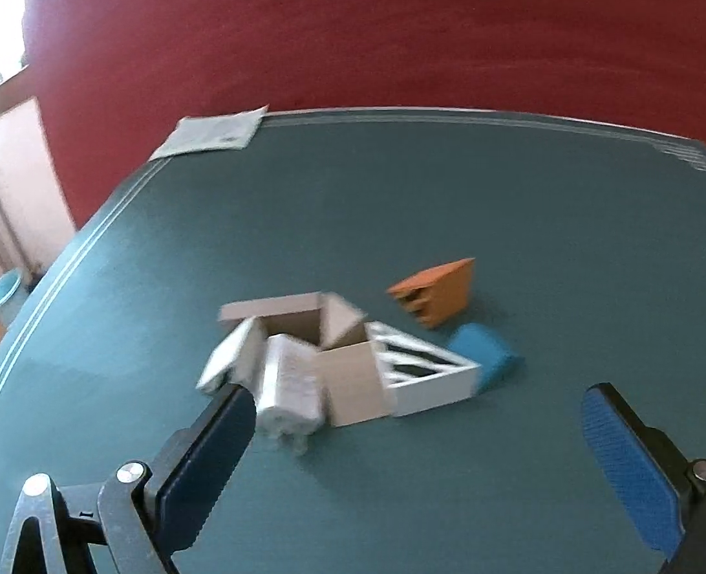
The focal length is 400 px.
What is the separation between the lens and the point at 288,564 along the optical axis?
14.3cm

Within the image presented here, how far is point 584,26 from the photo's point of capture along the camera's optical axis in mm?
381

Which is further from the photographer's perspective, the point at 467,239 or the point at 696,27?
the point at 696,27

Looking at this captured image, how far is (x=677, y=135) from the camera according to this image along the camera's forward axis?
1.321 ft

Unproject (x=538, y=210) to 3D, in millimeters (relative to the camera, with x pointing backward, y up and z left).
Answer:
(-299, 63, -152)

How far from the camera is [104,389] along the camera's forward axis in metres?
0.219

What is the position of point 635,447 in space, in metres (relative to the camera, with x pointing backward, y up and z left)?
(-0.068, -0.038, -0.062)

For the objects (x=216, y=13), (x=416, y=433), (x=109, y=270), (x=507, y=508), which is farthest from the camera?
(x=216, y=13)

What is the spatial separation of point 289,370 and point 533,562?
143 mm

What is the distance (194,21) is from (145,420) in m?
0.541

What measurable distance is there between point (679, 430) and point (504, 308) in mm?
132

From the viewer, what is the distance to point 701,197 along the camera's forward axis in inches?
11.53

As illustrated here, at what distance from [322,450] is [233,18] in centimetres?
55.3

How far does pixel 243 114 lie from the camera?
1.654 ft

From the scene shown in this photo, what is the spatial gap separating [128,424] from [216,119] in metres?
0.436

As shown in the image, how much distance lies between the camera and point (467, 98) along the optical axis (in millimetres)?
488

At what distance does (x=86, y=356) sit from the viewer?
9.47 inches

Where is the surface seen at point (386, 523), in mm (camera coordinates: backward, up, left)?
(-153, -105, -11)

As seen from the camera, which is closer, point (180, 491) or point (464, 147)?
point (180, 491)

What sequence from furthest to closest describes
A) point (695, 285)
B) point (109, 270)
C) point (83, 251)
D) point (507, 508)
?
point (83, 251) > point (109, 270) > point (695, 285) > point (507, 508)

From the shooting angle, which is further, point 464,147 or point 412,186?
point 464,147

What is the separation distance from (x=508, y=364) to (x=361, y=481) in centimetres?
9.6

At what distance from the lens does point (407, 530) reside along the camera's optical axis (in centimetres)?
15.0
